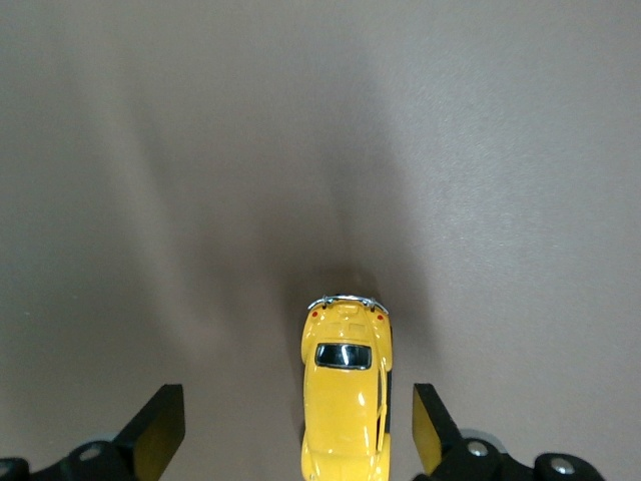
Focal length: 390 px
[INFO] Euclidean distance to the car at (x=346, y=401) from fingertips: 27 millimeters
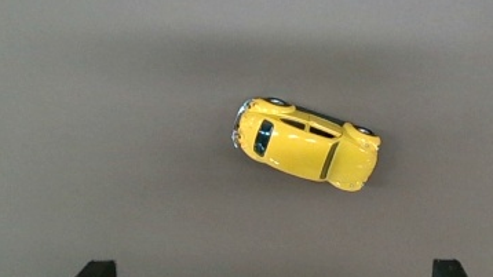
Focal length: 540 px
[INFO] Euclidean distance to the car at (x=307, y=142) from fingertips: 210 millimeters
